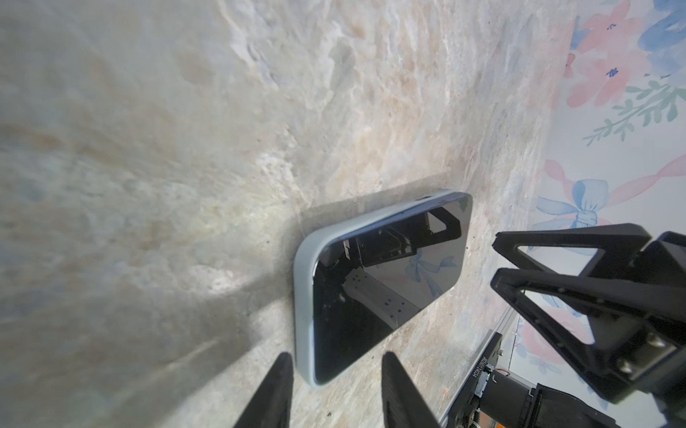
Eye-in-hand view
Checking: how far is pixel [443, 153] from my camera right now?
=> 7.3 in
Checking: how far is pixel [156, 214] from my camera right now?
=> 2.7 in
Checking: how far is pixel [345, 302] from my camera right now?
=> 4.5 in
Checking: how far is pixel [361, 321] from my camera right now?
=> 4.9 in
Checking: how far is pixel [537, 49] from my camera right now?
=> 11.7 in
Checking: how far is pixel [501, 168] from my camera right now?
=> 11.5 in
